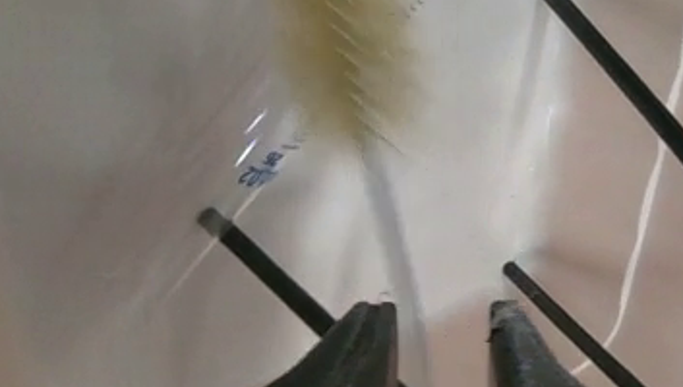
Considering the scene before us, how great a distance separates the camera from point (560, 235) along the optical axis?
10.96 inches

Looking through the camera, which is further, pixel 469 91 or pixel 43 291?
pixel 469 91

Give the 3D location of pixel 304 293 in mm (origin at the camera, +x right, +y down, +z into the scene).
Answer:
(-10, 30, 256)

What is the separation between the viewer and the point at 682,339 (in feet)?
0.786

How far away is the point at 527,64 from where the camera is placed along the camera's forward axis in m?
0.246

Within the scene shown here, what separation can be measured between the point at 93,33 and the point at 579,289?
17.3 cm

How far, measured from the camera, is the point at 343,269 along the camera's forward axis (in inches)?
10.24

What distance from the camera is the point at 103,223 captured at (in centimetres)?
21.4

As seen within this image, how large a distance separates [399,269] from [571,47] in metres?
0.090

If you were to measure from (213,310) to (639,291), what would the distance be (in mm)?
129

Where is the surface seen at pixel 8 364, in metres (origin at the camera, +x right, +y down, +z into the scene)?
(-0.082, 0.043, 0.226)

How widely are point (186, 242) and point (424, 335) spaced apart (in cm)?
10.2

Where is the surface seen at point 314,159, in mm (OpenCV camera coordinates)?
(-6, -9, 230)

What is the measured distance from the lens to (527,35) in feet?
0.787

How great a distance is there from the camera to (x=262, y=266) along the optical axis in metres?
0.239

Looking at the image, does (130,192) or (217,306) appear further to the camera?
(217,306)

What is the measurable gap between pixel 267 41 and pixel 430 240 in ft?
0.317

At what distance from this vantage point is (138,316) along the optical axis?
0.235 metres

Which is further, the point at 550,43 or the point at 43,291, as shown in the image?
the point at 550,43

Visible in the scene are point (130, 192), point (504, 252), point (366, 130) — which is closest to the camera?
point (130, 192)

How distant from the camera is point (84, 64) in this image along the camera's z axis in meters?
0.189

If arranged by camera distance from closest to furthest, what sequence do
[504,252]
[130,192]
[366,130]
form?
[130,192]
[366,130]
[504,252]
